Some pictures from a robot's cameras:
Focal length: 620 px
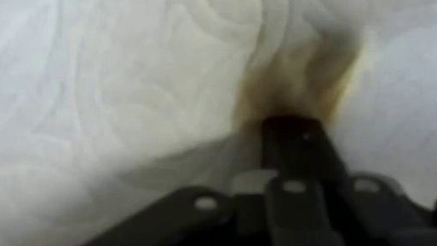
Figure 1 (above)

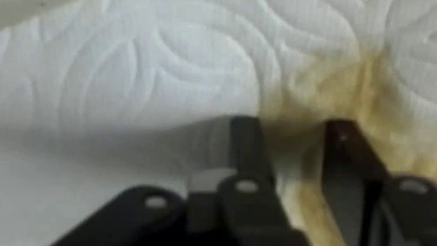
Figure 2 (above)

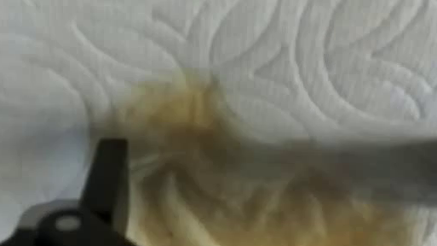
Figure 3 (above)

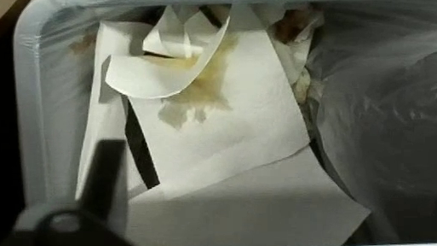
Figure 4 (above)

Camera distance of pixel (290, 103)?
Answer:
0.708 m
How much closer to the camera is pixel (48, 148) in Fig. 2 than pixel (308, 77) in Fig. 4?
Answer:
0.563 m
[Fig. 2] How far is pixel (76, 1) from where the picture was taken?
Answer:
0.154 m
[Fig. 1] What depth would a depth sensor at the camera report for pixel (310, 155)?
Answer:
0.146 m
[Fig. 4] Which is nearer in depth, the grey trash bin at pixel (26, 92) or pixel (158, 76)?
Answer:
the grey trash bin at pixel (26, 92)
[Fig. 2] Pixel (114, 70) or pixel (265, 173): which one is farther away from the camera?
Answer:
pixel (114, 70)
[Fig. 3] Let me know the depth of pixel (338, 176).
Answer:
0.167 m
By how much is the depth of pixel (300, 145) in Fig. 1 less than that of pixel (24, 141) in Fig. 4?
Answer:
0.377 m
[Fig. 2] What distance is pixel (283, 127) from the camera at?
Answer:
0.172 m
